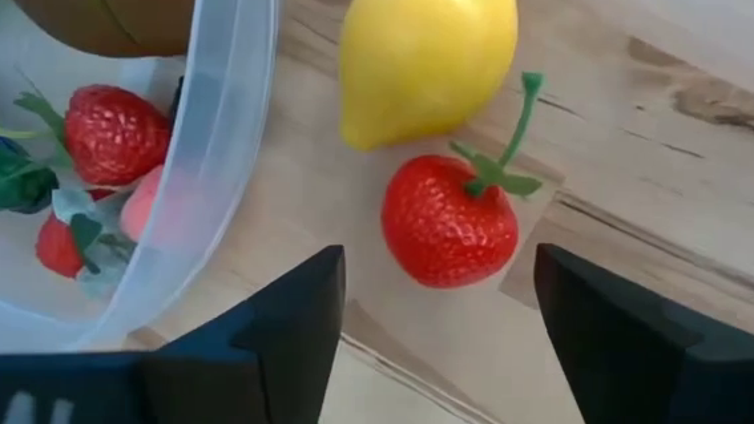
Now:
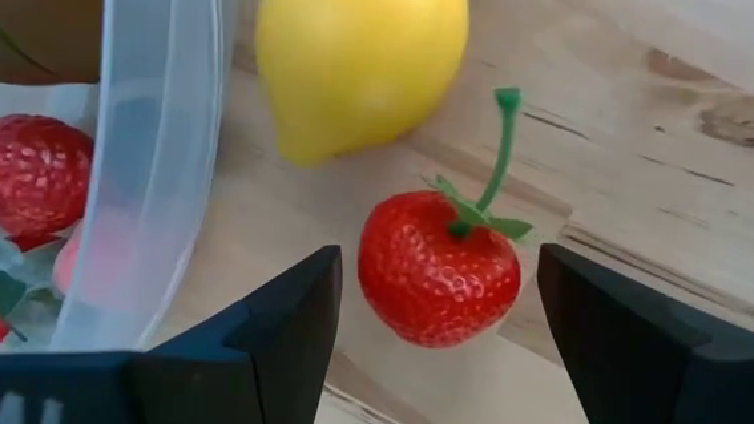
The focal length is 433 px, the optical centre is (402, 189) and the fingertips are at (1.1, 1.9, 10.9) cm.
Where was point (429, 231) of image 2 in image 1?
[448, 186]
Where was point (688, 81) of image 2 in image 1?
[665, 67]
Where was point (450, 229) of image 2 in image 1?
[465, 187]
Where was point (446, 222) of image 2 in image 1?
[463, 182]
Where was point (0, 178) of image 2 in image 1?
[87, 134]
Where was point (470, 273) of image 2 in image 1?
[477, 224]
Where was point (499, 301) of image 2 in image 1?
[498, 251]
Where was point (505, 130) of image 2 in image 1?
[526, 105]
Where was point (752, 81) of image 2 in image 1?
[719, 68]
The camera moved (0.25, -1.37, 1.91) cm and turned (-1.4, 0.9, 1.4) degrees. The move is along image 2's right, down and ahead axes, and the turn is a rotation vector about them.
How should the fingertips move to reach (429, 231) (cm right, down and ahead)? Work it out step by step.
Match in image 1: (448, 186)
Lens distortion: small
With the camera's turn undone = (448, 186) rotated by (1.4, -0.9, -1.4) degrees = (441, 174)
Disparity in y = 174 - 231 = -57 px
Pixels from centre = 174 - 189 = -15 px
Depth = (focal length × move down - pixels from centre × move ahead) / disparity = (433 × (-1.37) - (-15) × 1.91) / (-57) = (-593.21 - (-28.65)) / (-57) = -564.56 / (-57) = 9.9 cm
Right of the camera = (x - centre x) × depth / focal length = (429 - 402) × 9.9 / 433 = 0.6 cm
Down from the camera = (y - centre y) × depth / focal length = (231 - 189) × 9.9 / 433 = 1.0 cm
Offset = (right, down, depth) - fingertips = (0.6, 1.0, 9.9) - (1.1, 1.9, 10.9) = (-0.5, -0.9, -1.0) cm
Would closing now pinch that exact spot? maybe
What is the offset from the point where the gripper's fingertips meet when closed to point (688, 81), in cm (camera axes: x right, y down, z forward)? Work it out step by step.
Match in image 1: (665, 67)
Lens distortion: small
With the camera's turn undone = (665, 67) rotated by (1.4, -0.9, -1.4) degrees = (654, 50)
Disparity in x = 654 - 688 = -34 px
Pixels from centre = 654 - 402 = 252 px
Depth = (focal length × move right - pixels from centre × move ahead) / disparity = (433 × 0.25 - 252 × 1.91) / (-34) = (108.25 - 481.32) / (-34) = -373.07 / (-34) = 11.0 cm
Right of the camera = (x - centre x) × depth / focal length = (688 - 402) × 11.0 / 433 = 7.3 cm
Down from the camera = (y - centre y) × depth / focal length = (81 - 189) × 11.0 / 433 = -2.7 cm
Offset = (right, down, depth) - fingertips = (7.3, -2.7, 11.0) - (1.1, 1.9, 10.9) = (6.2, -4.6, 0.1) cm
Would closing now pinch that exact spot? no
